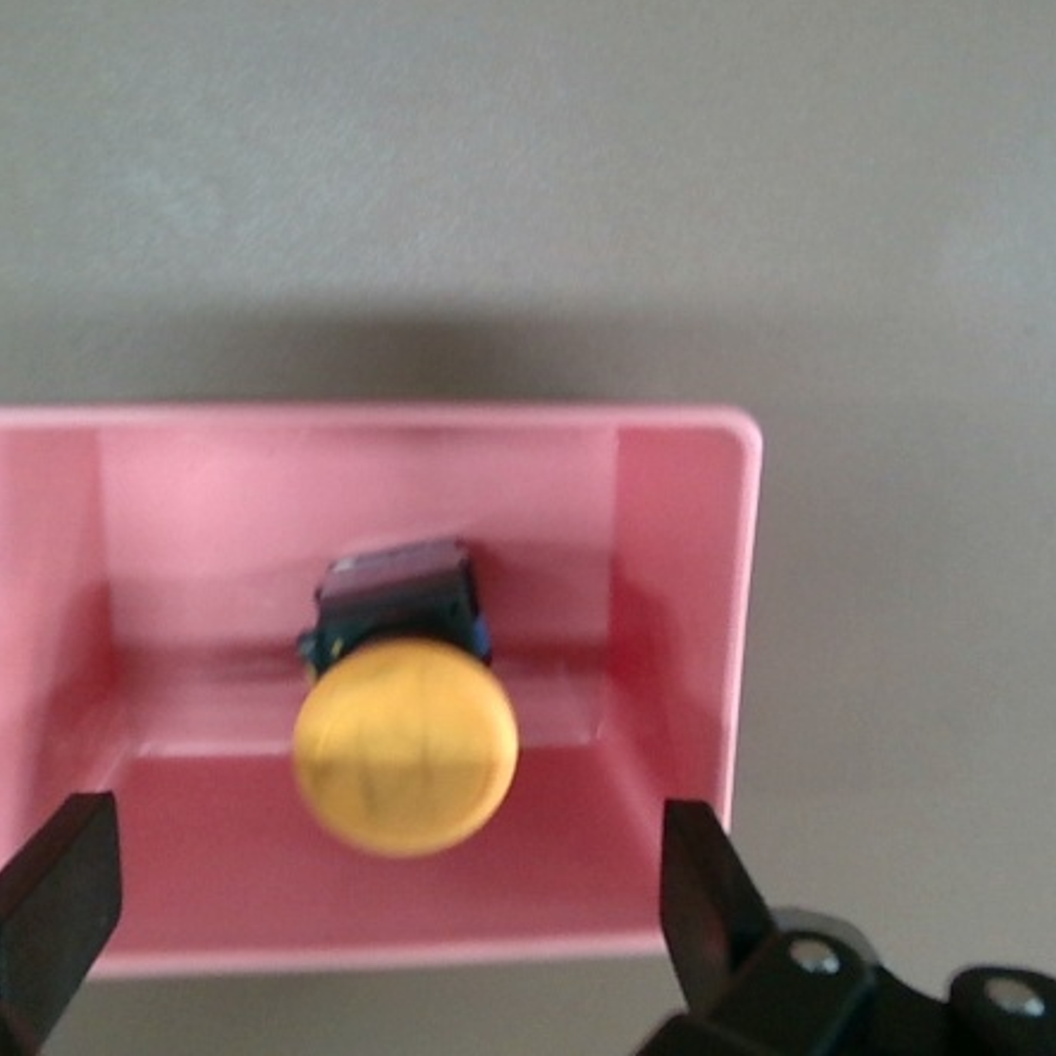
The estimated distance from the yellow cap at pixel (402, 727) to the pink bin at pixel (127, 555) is 103 mm.
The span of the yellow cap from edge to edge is 38 mm.
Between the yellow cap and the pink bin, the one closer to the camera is the yellow cap.
